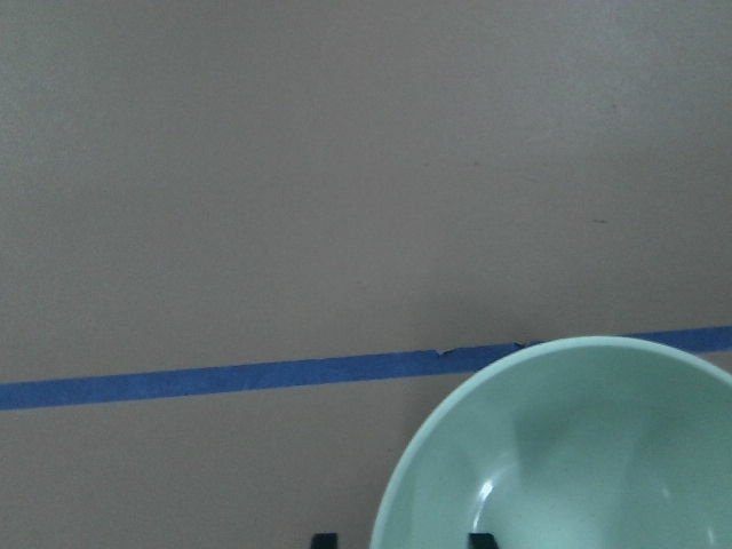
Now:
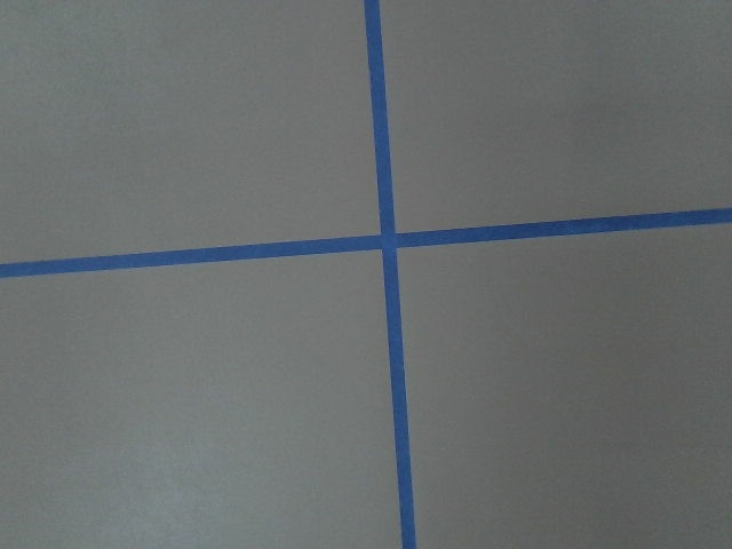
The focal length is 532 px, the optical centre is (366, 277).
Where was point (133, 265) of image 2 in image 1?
out of view
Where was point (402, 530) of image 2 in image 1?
out of view
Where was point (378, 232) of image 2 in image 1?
out of view
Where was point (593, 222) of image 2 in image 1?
[197, 378]
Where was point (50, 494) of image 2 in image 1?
out of view
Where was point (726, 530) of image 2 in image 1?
out of view
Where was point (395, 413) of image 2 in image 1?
out of view
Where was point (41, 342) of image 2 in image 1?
out of view
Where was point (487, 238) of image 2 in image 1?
[11, 406]
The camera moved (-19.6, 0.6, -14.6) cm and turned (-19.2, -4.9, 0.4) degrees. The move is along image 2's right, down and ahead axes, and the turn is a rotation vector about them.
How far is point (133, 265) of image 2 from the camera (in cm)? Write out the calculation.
Same point in image 1: out of view, so can't triangulate
Estimated depth ≈ 37.7 cm
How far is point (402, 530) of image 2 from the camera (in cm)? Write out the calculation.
Same point in image 1: out of view, so can't triangulate
Estimated depth ≈ 38.5 cm
